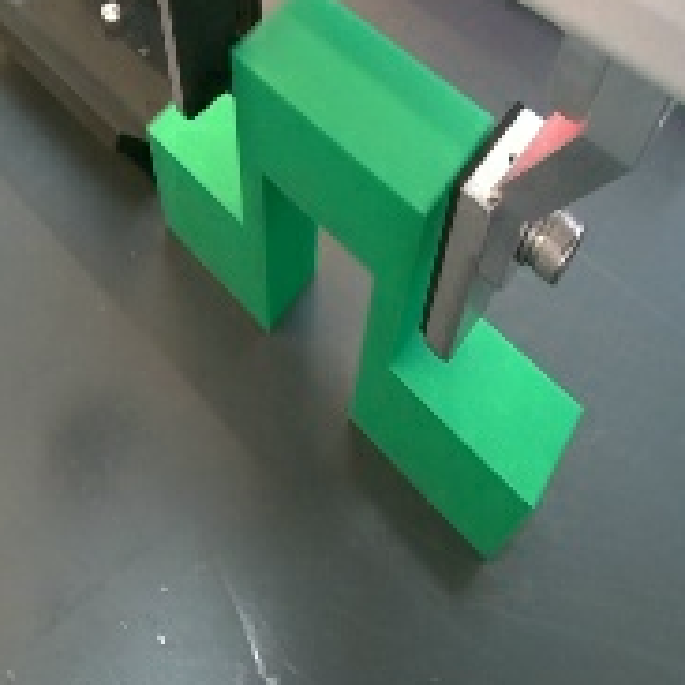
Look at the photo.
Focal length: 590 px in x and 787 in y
Q: Estimate how far from the lens pixel (99,159) is. Measure in inches. Reply in plain English.
A: Approximately 10.1 in.
Q: I'd like to know the distance between pixel (683,671) and pixel (256,361). Measure in inches. Reply in plain English.
A: About 6.4 in apart.
Q: For this image, determine the depth of pixel (121,626). Measure in inches. Reply in plain English.
A: Around 7.4 in.
Q: So which is further, pixel (256,361) or pixel (132,555)? Reply in plain English.
A: It would be pixel (256,361).
Q: Given pixel (308,443) and pixel (293,170), return the one farther from the camera. Reply in plain English.
A: Pixel (308,443), by depth.
Q: Estimate depth: pixel (683,671). Measure in inches. Reply in plain English.
A: Somewhere near 7.9 in.
